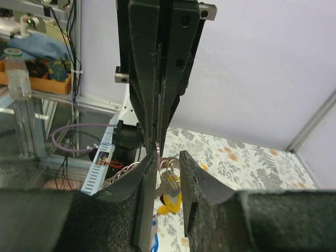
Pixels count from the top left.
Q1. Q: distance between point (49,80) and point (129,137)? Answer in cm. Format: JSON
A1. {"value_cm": 46.7}

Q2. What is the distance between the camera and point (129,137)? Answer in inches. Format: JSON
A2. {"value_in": 21.3}

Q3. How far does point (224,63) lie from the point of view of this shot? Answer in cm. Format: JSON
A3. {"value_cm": 76.9}

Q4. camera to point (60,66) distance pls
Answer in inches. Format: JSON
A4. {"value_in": 33.3}

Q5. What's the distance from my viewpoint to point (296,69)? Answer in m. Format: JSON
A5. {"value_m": 0.775}

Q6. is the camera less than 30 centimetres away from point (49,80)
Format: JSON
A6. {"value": false}

